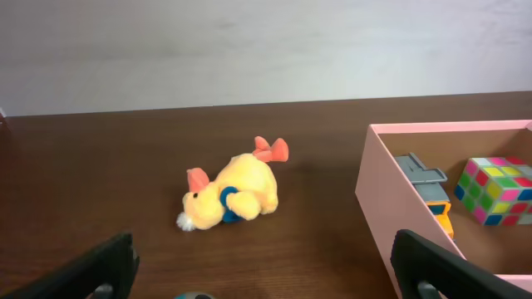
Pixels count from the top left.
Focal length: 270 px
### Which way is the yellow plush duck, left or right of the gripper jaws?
left

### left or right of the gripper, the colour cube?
right

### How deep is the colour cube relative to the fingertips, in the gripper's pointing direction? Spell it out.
seventeen centimetres

